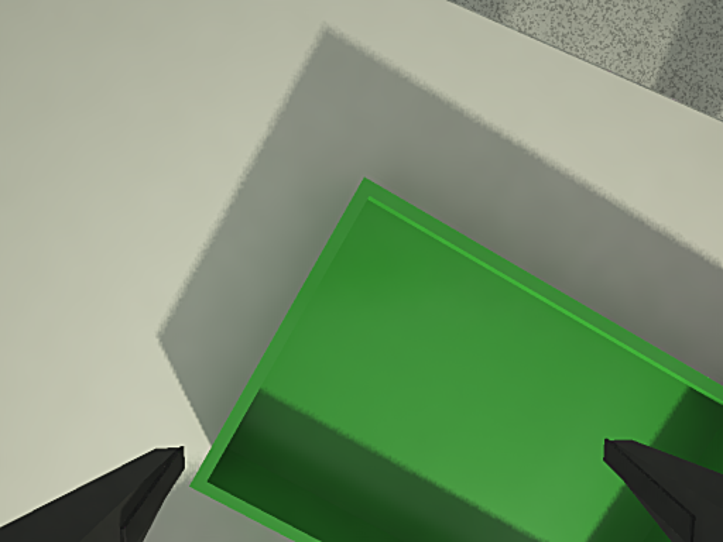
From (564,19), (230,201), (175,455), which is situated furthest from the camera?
(564,19)

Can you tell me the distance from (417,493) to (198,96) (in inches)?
10.08

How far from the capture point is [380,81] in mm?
257

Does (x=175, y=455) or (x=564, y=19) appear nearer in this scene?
(x=175, y=455)

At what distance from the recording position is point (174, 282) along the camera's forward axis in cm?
26.7

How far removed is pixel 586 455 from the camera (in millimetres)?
278

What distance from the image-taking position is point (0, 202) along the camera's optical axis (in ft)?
0.855

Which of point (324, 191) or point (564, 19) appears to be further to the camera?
point (564, 19)

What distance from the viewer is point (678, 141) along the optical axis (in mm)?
262

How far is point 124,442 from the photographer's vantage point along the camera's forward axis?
27.6 centimetres

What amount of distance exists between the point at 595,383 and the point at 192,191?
0.252 meters

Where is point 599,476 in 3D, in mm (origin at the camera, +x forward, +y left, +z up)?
(279, -140, -121)

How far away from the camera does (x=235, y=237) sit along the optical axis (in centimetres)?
26.5

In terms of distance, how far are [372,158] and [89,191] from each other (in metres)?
0.156

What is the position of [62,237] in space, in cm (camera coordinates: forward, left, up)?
(26.3, 16.6, 1.8)

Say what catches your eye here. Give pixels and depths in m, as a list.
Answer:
- tray (448,400): 0.273 m

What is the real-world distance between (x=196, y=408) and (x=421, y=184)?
0.181 metres

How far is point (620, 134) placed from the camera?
0.858 ft
